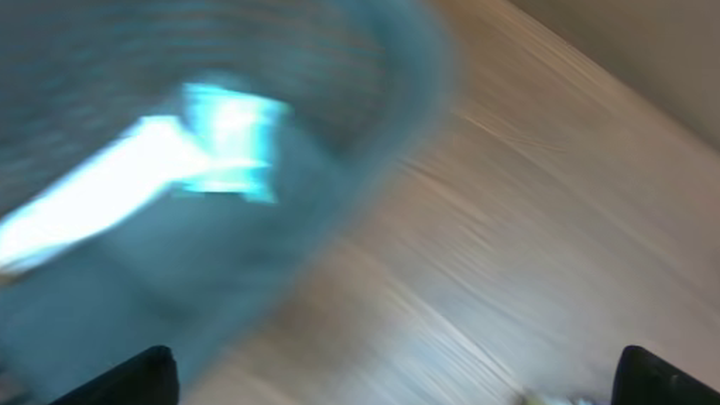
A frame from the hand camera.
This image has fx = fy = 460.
**How far into the scene is the surface at 281,394, counting from the camera?
1. 33.6 inches 2. 61.7 inches 3. 113.6 inches 4. 18.2 inches**
4.

**Estimate the camera's range to the surface at 668,383.
1. 1.5 inches 2. 2.7 inches 3. 0.8 inches 4. 4.9 inches**
2.

**Please report the distance between the lens and the surface at 376,188.
1. 40.5 inches 2. 79.8 inches 3. 10.4 inches 4. 20.6 inches**
4.

**How far is it from the surface at 668,383 over to the surface at 376,188?
1. 18.0 inches 2. 5.7 inches 3. 10.1 inches**
1.

**Looking at this photo, what's the depth of the surface at 662,254?
1. 38.4 inches 2. 20.0 inches**
2.

**distance camera the surface at 582,194
1. 20.7 inches 2. 6.4 inches 3. 11.5 inches**
1.

**camera to the surface at 130,188 distance pls
1. 18.0 inches 2. 34.7 inches**
1.

**What is the distance between the camera and the surface at 150,281?
1. 12.4 inches 2. 18.2 inches**
2.

